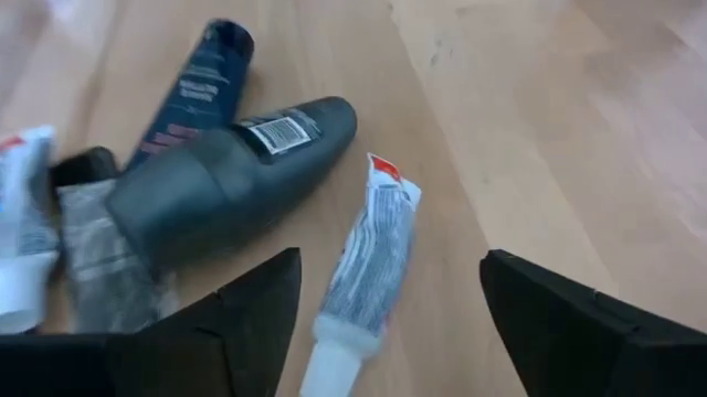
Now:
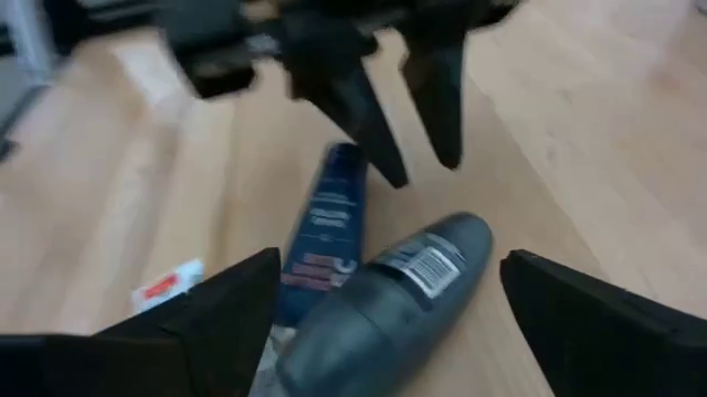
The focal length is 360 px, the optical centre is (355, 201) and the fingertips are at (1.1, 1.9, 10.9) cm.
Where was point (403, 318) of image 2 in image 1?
[239, 165]
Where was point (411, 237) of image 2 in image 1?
[276, 112]
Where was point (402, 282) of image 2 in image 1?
[244, 135]
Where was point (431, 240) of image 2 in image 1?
[290, 112]
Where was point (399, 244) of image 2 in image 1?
[260, 114]
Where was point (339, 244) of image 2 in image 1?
[205, 116]
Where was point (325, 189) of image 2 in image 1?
[198, 62]
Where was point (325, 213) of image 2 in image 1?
[195, 86]
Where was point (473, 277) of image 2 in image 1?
[331, 151]
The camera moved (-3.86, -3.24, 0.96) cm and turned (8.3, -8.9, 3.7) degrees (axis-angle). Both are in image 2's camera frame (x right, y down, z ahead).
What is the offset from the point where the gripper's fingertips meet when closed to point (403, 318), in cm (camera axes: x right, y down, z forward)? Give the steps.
Same point in image 1: (239, 165)
Lens distortion: small
With the camera's turn undone = (239, 165) rotated by (-8.3, 8.9, -3.7) degrees = (298, 223)
Disparity in x = 298 - 403 = -105 px
Pixels from centre = 298 - 355 = -57 px
Depth = (focal length * move right - pixels from centre * move ahead) / disparity = (360 * (-3.86) - (-57) * 0.96) / (-105) = (-1389.6 - (-54.72)) / (-105) = -1334.88 / (-105) = 12.7 cm
Right of the camera = (x - centre x) * depth / focal length = (403 - 355) * 12.7 / 360 = 1.7 cm
Down from the camera = (y - centre y) * depth / focal length = (318 - 201) * 12.7 / 360 = 4.1 cm
From the fingertips = (right, down, depth) - fingertips = (1.7, 4.1, 12.7) - (1.1, 1.9, 10.9) = (0.6, 2.2, 1.8) cm
Between the fingers? no
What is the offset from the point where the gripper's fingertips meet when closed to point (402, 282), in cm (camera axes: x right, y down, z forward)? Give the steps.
Same point in image 1: (244, 135)
Lens distortion: small
With the camera's turn undone = (244, 135) rotated by (-8.3, 8.9, -3.7) degrees = (302, 194)
Disparity in x = 302 - 402 = -100 px
Pixels from centre = 302 - 355 = -53 px
Depth = (focal length * move right - pixels from centre * move ahead) / disparity = (360 * (-3.86) - (-53) * 0.96) / (-100) = (-1389.6 - (-50.88)) / (-100) = -1338.72 / (-100) = 13.4 cm
Right of the camera = (x - centre x) * depth / focal length = (402 - 355) * 13.4 / 360 = 1.7 cm
Down from the camera = (y - centre y) * depth / focal length = (282 - 201) * 13.4 / 360 = 3.0 cm
From the fingertips = (right, down, depth) - fingertips = (1.7, 3.0, 13.4) - (1.1, 1.9, 10.9) = (0.6, 1.1, 2.5) cm
Between the fingers? no
